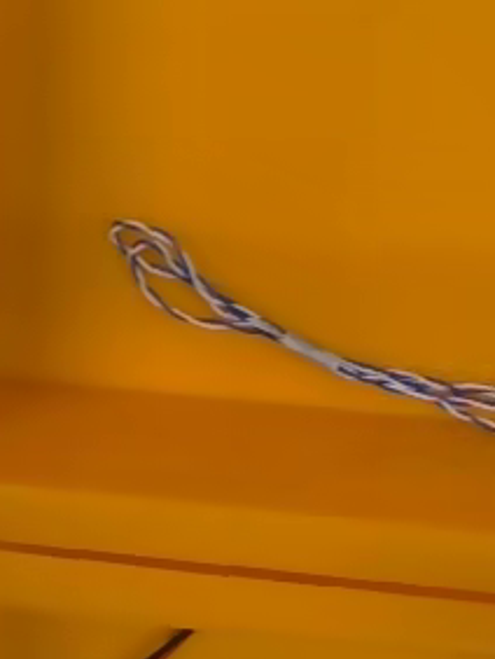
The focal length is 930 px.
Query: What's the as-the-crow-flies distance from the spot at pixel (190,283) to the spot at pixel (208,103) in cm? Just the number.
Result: 5.2
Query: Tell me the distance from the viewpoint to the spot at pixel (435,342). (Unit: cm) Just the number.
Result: 27.5
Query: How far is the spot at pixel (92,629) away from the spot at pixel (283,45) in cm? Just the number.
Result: 19.2
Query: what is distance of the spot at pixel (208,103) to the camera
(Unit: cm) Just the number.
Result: 25.9
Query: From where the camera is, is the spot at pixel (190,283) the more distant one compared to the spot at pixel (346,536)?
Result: yep
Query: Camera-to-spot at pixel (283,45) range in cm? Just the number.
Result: 25.5
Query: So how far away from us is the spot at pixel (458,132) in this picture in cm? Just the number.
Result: 26.0
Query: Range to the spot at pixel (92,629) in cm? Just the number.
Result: 30.0
